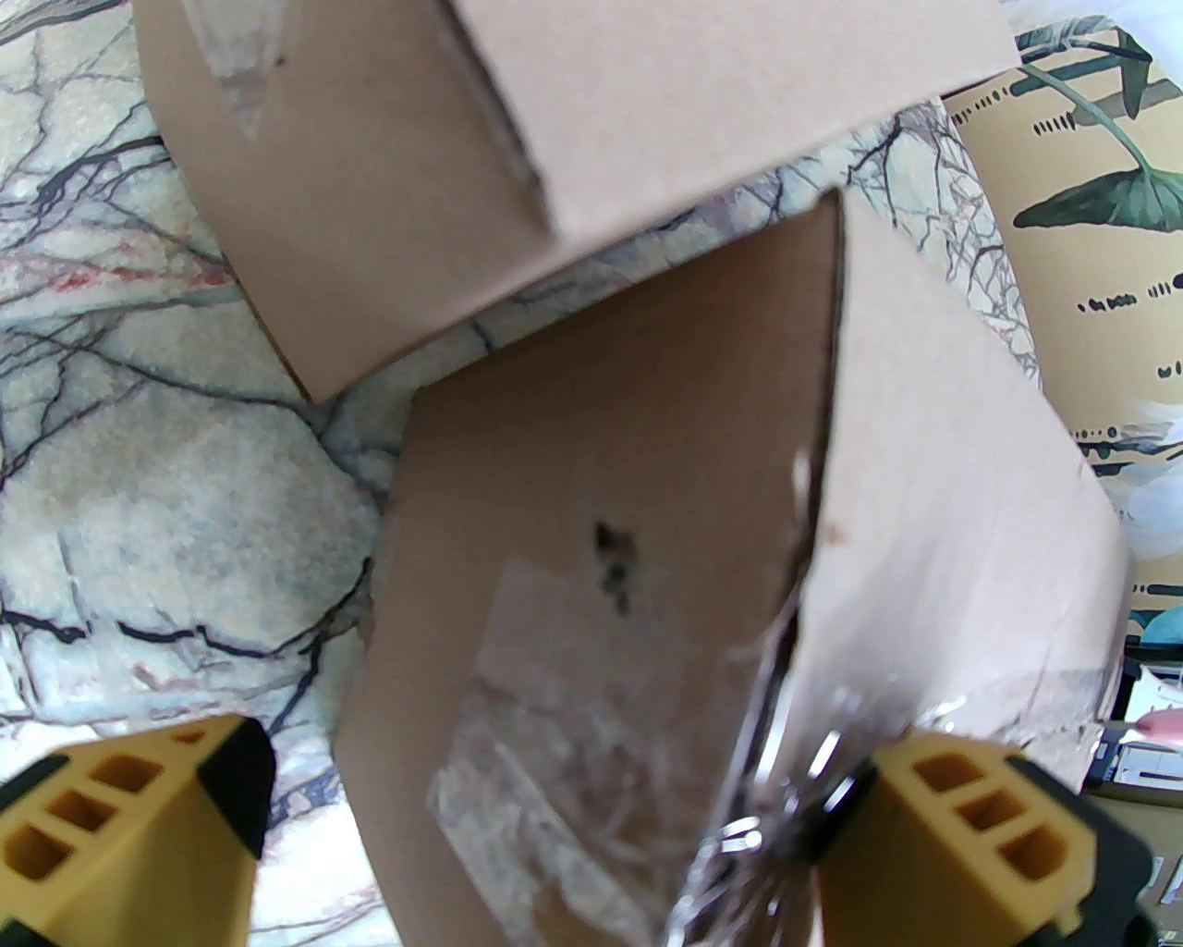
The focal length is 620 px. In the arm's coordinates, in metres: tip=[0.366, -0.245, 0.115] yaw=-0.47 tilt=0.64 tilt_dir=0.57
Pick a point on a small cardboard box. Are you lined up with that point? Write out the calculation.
Small cardboard box: at (359, 182)
Going straight down, the gripper lands at: (385, 618)
Gap right in the picture ≈ -0.028 m
Gap up in the picture ≈ 0.073 m
Picture right, in the arm's axes = (cos(yaw), sin(yaw)) = (cos(-0.47), sin(-0.47)) = (0.892, -0.453)
Picture up, in the arm's axes = (-sin(yaw), cos(yaw)) = (0.453, 0.892)
Move = gap right × picture right + gap up × picture up = -0.028 × (0.892, -0.453) + 0.073 × (0.453, 0.892) = (0.008, 0.078) m
Target = tip + move = (0.366, -0.245) + (0.008, 0.078) = (0.374, -0.167) m
Distance to move = √(0.008² + 0.078²) = 0.078 m
Lined up (within 0.02 m)? 0.078 ≥ 0.02, so no
